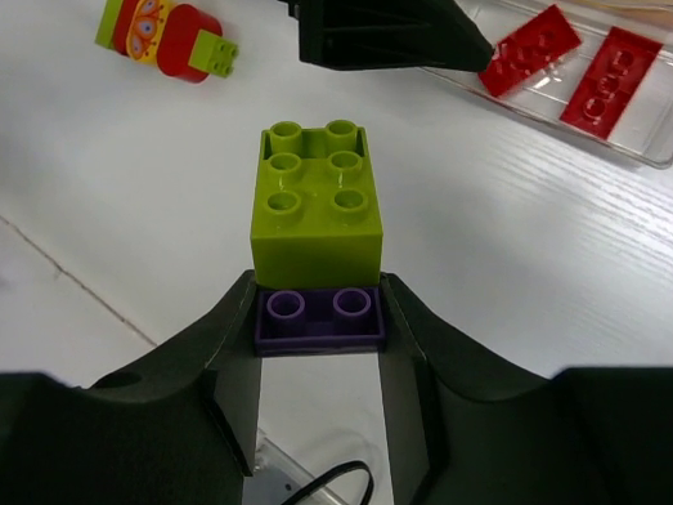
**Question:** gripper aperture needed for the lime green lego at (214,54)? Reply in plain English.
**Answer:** The real width of the lime green lego at (214,54) is roughly 1.4 in.

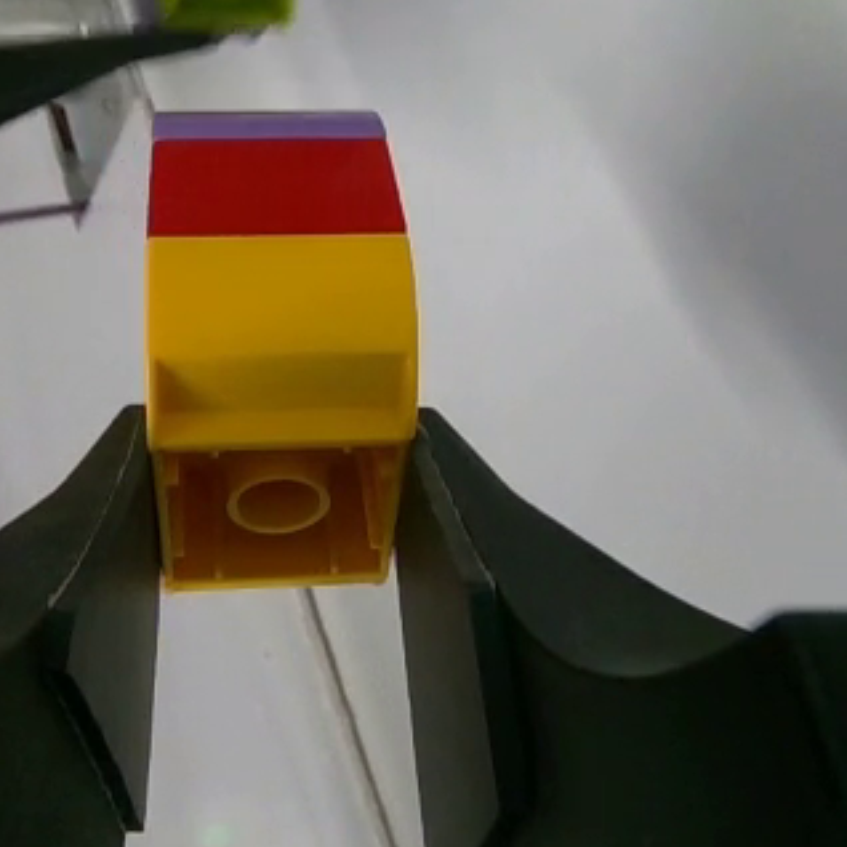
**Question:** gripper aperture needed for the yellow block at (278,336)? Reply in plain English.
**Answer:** The real width of the yellow block at (278,336) is roughly 1.2 in.

